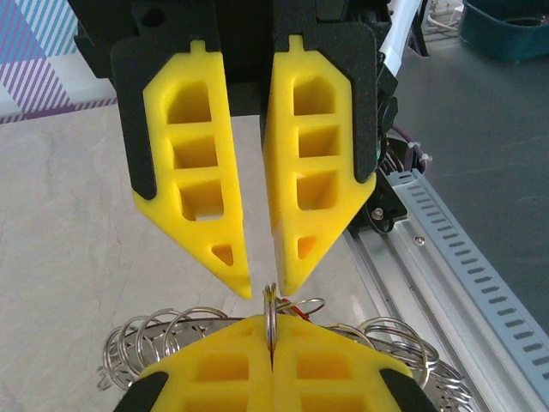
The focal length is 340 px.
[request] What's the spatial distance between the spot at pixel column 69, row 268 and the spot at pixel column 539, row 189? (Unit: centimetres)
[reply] 54.2 cm
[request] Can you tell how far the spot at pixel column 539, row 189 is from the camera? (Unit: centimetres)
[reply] 39.1 cm
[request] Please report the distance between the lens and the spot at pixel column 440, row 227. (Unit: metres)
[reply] 0.369 m
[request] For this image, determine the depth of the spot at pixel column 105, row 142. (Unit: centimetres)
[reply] 50.7 cm
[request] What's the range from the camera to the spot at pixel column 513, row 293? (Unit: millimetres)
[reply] 315 mm
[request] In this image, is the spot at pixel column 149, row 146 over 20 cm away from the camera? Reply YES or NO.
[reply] NO
